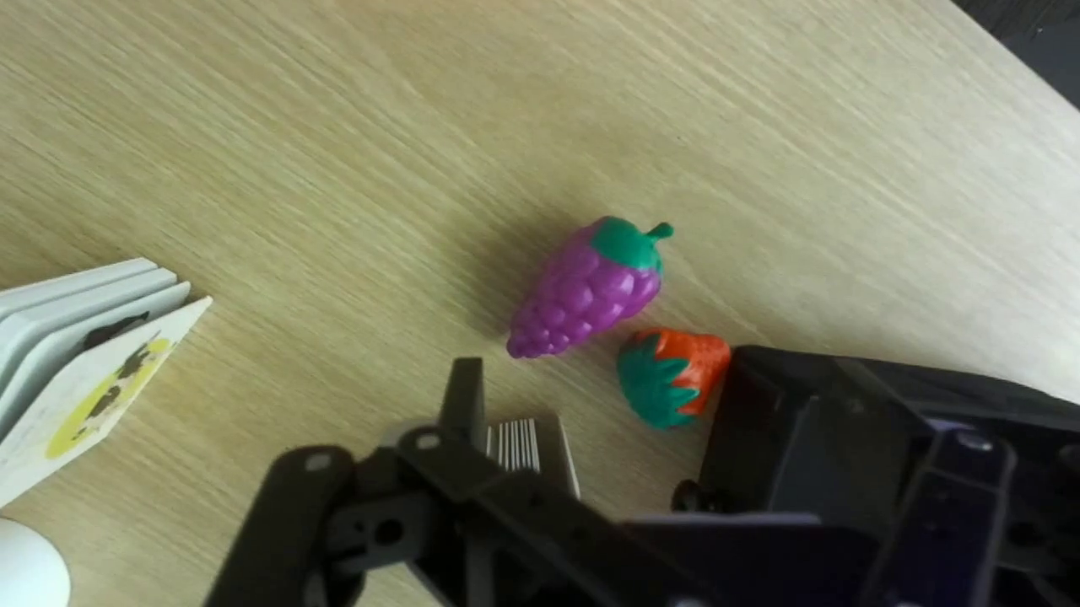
Please, the length of the purple grape toy seen at (602, 276)? Reply in plain English.
Roughly 6.8 cm.
For the strawberry toy seen at (672, 361), is its width over 3.1 cm? (yes/no)
yes
Hey, how wide's the purple grape toy seen at (602, 276)? Reply in plain English.
Best guess: 3.8 cm.
distance from the purple grape toy seen at (602, 276) to the strawberry toy seen at (672, 361)? Reply in plain English.
Best guess: 4.6 cm.
How far away from the viewer does the purple grape toy seen at (602, 276) sit? Reply in plain English.
About 23.8 cm from the camera.
